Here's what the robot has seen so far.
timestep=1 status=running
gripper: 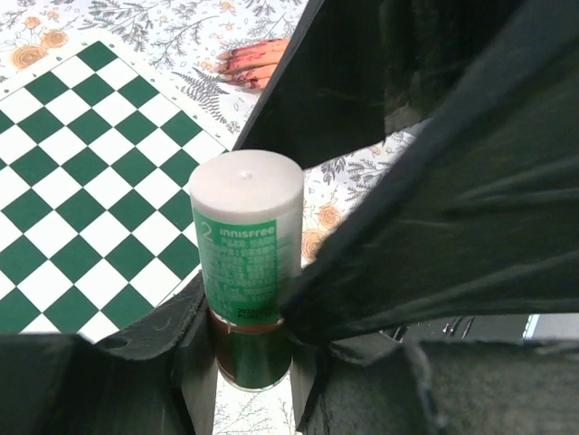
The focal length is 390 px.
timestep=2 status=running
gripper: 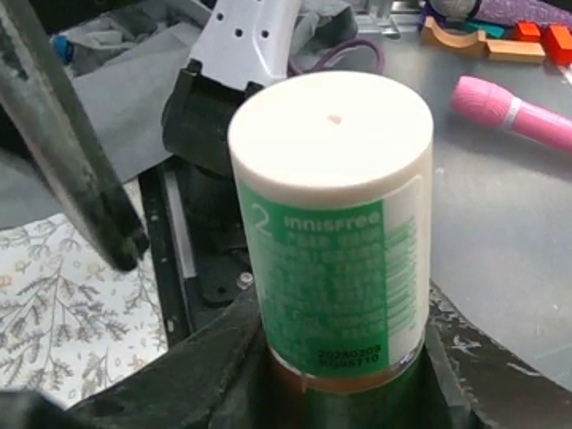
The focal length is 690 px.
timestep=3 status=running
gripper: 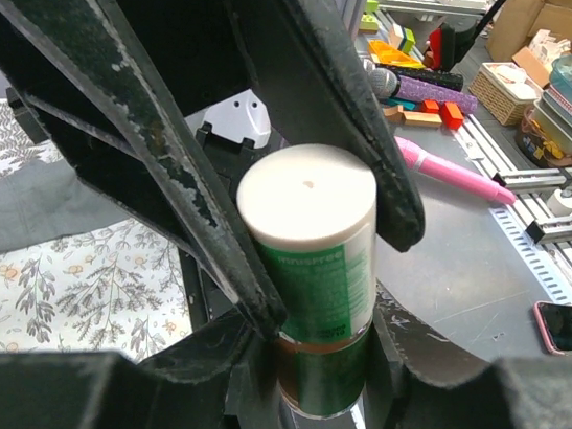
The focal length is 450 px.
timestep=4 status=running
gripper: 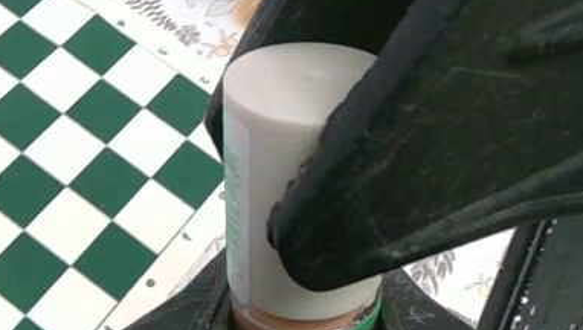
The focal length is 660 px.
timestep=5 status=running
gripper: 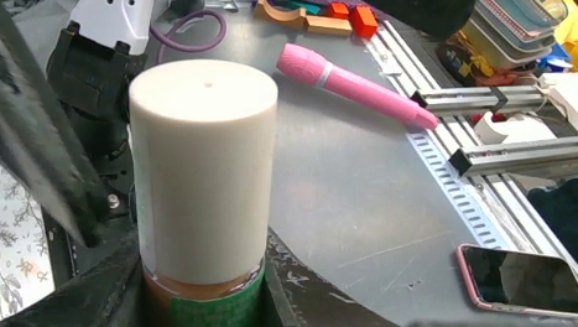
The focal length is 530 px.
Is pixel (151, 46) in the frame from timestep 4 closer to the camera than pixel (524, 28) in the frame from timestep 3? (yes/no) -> yes
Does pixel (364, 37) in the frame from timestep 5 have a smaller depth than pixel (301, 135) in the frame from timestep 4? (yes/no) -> no
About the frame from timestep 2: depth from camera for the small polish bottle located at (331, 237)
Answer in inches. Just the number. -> 3.0
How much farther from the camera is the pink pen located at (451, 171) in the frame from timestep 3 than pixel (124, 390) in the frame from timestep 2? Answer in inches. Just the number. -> 24.2
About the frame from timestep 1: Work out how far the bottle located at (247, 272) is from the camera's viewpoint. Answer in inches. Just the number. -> 3.1
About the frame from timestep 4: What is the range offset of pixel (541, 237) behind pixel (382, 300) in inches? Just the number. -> 13.6
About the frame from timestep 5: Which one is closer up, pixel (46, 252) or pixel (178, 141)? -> pixel (178, 141)
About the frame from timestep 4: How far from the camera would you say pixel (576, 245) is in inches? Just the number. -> 17.8
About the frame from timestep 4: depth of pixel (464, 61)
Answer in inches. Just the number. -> 2.6
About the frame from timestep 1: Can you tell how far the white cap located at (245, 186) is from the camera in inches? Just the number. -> 3.0
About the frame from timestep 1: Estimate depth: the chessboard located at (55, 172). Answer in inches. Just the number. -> 15.7
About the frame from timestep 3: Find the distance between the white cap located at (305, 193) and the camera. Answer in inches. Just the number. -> 3.0
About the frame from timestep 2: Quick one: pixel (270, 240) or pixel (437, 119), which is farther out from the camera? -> pixel (437, 119)
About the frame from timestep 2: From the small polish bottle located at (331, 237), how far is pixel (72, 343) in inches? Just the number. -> 18.8
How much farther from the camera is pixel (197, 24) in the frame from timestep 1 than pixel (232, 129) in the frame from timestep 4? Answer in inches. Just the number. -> 17.5
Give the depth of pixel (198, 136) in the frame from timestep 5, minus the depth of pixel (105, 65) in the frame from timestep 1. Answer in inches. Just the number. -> -15.3
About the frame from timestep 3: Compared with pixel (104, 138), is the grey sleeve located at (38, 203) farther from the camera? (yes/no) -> yes
